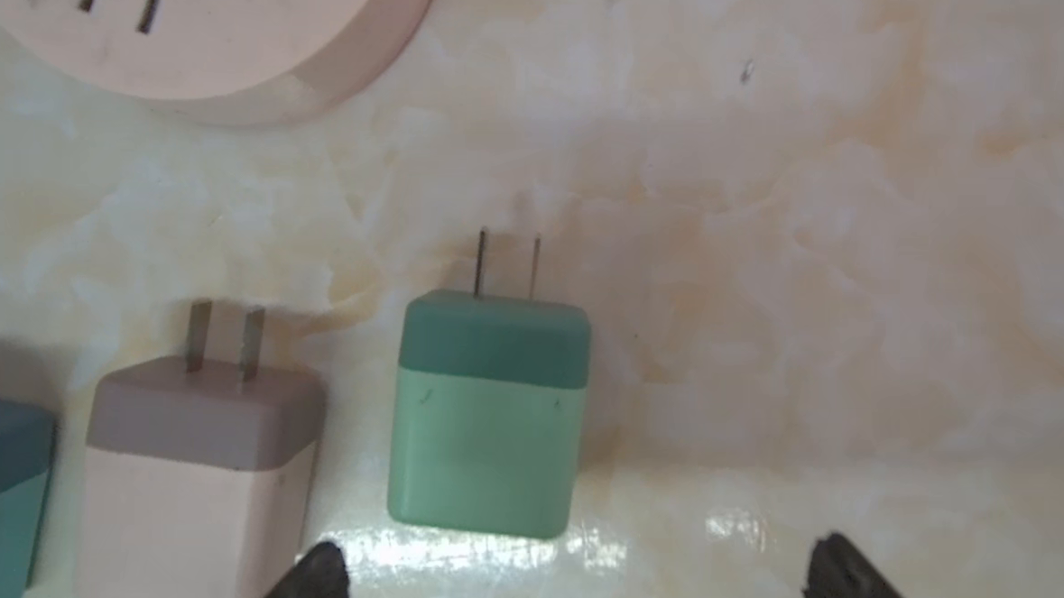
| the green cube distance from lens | 13 centimetres |
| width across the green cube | 4 centimetres |
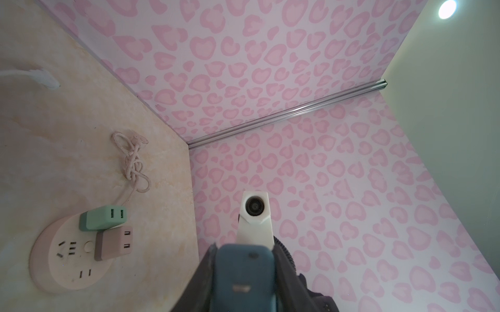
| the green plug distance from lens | 26 centimetres |
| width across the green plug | 3 centimetres |
